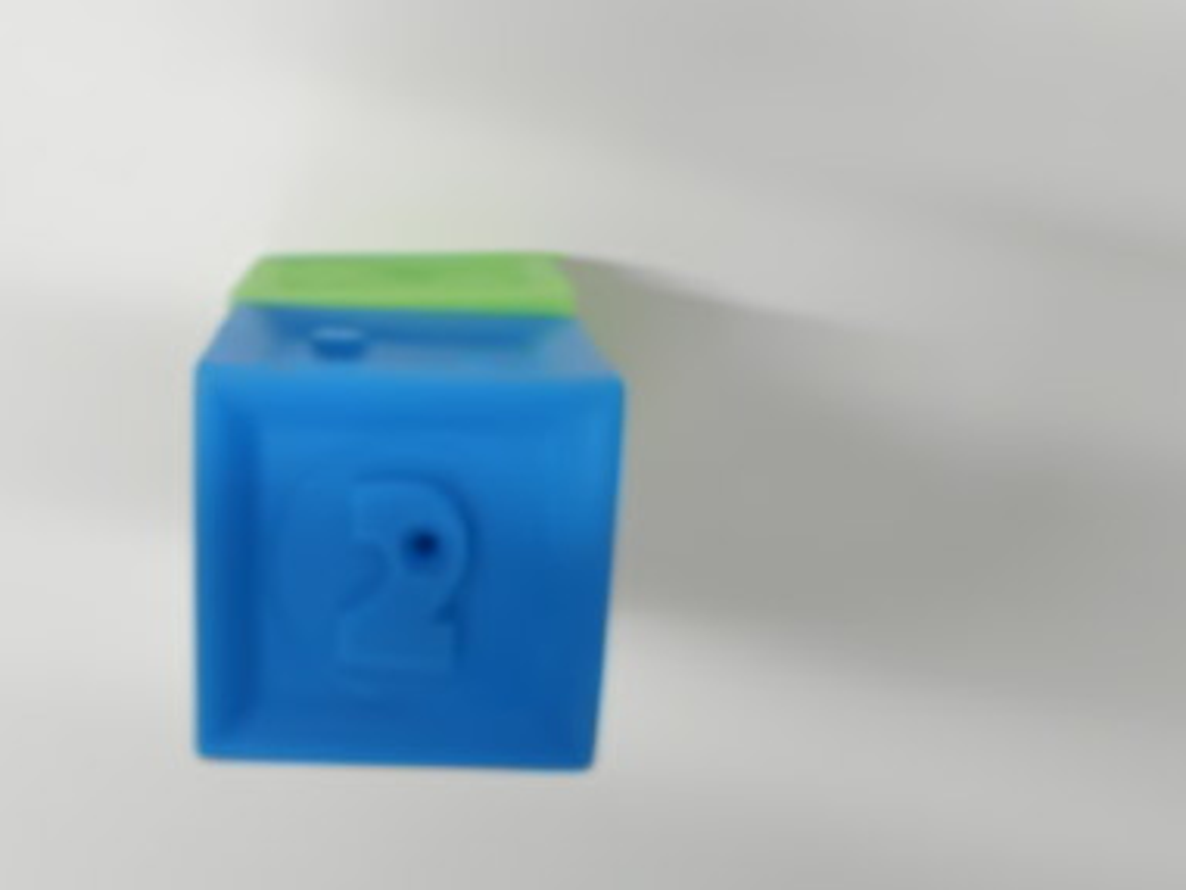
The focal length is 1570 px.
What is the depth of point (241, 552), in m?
0.199
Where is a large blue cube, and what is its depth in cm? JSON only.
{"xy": [406, 465], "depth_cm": 19.7}
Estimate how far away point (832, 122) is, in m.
0.286
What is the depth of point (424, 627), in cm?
20.2
